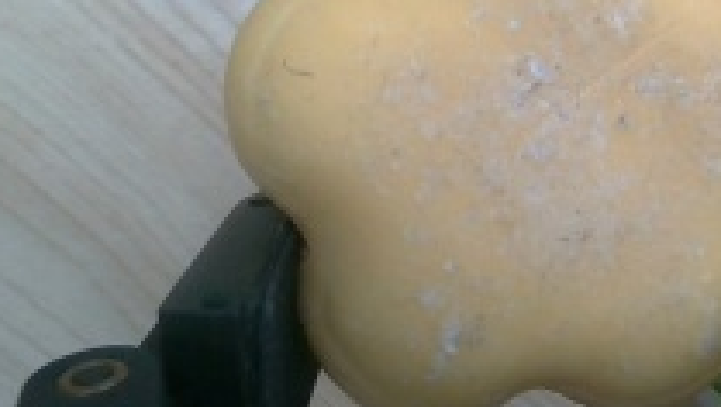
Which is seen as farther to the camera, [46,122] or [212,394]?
[46,122]

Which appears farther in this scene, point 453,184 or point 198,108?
point 198,108

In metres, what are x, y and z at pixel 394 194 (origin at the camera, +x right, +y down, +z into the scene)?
(0.004, -0.001, 0.074)

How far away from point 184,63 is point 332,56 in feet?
0.32

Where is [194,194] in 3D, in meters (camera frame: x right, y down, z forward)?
(-0.034, -0.002, 0.163)

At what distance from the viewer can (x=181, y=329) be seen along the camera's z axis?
0.231 feet

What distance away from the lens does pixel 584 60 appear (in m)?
0.07

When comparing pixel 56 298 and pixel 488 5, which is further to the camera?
pixel 56 298

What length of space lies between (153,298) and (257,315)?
3.87 inches

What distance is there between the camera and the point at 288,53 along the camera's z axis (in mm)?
72

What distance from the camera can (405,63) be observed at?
0.07m

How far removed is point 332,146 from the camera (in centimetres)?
7.3

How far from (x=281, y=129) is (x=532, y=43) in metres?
0.03

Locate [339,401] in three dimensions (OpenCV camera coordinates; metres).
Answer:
(-0.004, 0.043, 0.166)

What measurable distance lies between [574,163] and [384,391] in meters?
0.03

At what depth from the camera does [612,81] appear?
0.07 metres

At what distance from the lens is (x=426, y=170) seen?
73 mm

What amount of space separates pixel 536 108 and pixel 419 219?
0.02 metres

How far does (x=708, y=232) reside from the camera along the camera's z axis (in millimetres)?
73

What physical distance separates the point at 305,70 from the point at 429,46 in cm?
1.2

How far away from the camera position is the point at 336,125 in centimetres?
7.3
